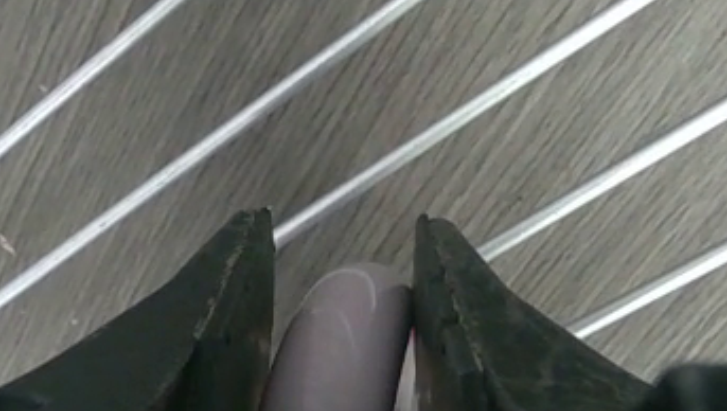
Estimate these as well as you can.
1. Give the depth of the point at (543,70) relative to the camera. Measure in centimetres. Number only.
20.1
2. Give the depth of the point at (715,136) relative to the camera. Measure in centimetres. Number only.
20.0
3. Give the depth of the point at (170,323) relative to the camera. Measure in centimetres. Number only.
9.5
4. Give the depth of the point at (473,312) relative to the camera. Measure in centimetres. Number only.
9.8
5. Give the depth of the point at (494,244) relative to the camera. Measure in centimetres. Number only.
22.2
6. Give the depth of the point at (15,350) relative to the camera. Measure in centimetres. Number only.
26.6
